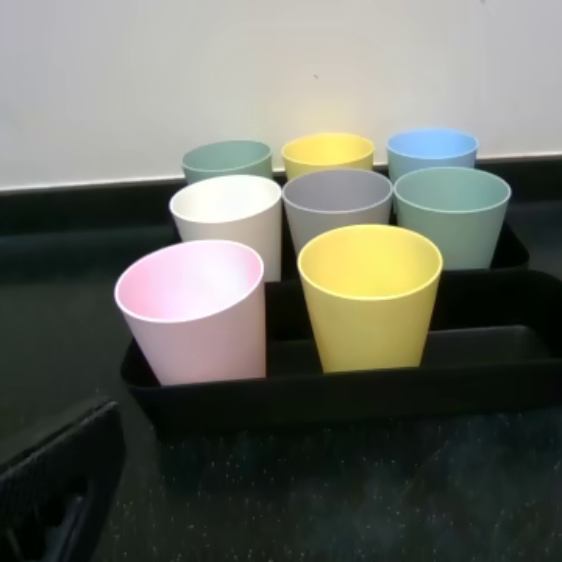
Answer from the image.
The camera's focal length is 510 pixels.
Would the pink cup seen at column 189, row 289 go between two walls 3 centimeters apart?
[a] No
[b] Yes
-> a
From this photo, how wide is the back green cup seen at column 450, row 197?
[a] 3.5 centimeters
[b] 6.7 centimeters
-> b
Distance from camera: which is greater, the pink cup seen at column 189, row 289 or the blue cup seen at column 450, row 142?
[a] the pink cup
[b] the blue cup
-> b
